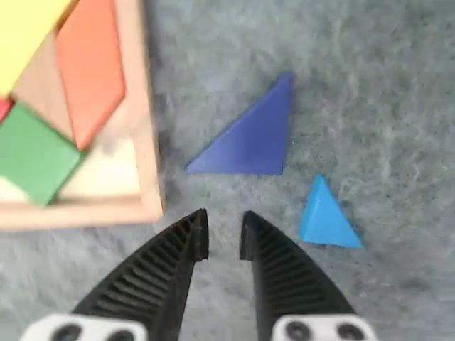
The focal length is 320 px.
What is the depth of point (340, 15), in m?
0.143
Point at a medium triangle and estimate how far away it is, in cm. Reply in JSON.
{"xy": [251, 140], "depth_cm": 15.2}
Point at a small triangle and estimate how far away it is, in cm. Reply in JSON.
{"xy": [324, 217], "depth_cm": 15.9}
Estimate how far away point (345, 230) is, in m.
0.161
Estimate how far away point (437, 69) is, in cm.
14.8
